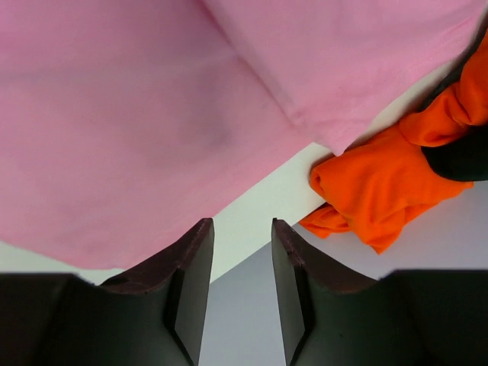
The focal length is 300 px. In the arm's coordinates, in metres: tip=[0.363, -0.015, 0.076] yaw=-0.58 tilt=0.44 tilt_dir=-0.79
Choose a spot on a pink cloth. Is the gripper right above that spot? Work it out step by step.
Pink cloth: pixel (137, 114)
Where the gripper would land: (195, 133)
Offset right in the picture ≈ -0.029 m
Offset up in the picture ≈ 0.026 m
Picture right, in the arm's axes = (cos(yaw), sin(yaw)) = (cos(-0.58), sin(-0.58)) = (0.836, -0.548)
Picture up, in the arm's axes = (-sin(yaw), cos(yaw)) = (0.548, 0.836)
Move = offset right × picture right + offset up × picture up = -0.029 × (0.836, -0.548) + 0.026 × (0.548, 0.836) = (-0.010, 0.038) m
New position = tip + move = (0.363, -0.015) + (-0.010, 0.038) = (0.353, 0.023) m
Distance to move = √((-0.010)² + 0.038²) = 0.039 m
Lined up (within 0.02 m)? 0.039 ≥ 0.02, so no
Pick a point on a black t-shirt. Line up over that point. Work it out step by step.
Black t-shirt: pixel (461, 161)
Where the gripper would land: (195, 133)
Offset right in the picture ≈ 0.199 m
Offset up in the picture ≈ -0.060 m
Picture right, in the arm's axes = (cos(yaw), sin(yaw)) = (cos(-0.58), sin(-0.58)) = (0.836, -0.548)
Picture up, in the arm's axes = (-sin(yaw), cos(yaw)) = (0.548, 0.836)
Move = offset right × picture right + offset up × picture up = 0.199 × (0.836, -0.548) + (-0.060) × (0.548, 0.836) = (0.133, -0.159) m
New position = tip + move = (0.363, -0.015) + (0.133, -0.159) = (0.496, -0.174) m
Distance to move = √(0.133² + (-0.159)²) = 0.207 m
Lined up to begin with (within 0.02 m)? 0.207 ≥ 0.02, so no
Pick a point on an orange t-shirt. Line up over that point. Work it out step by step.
Orange t-shirt: pixel (381, 191)
Where the gripper would land: (195, 133)
Offset right in the picture ≈ 0.155 m
Offset up in the picture ≈ -0.105 m
Picture right, in the arm's axes = (cos(yaw), sin(yaw)) = (cos(-0.58), sin(-0.58)) = (0.836, -0.548)
Picture up, in the arm's axes = (-sin(yaw), cos(yaw)) = (0.548, 0.836)
Move = offset right × picture right + offset up × picture up = 0.155 × (0.836, -0.548) + (-0.105) × (0.548, 0.836) = (0.072, -0.173) m
New position = tip + move = (0.363, -0.015) + (0.072, -0.173) = (0.435, -0.188) m
Distance to move = √(0.072² + (-0.173)²) = 0.187 m
Lined up to begin with (within 0.02 m)? 0.187 ≥ 0.02, so no
